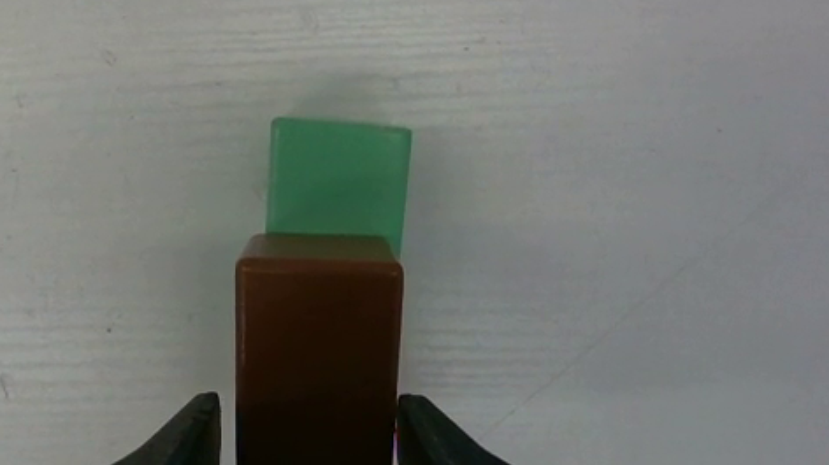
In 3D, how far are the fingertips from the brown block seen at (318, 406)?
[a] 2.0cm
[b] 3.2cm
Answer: [a] 2.0cm
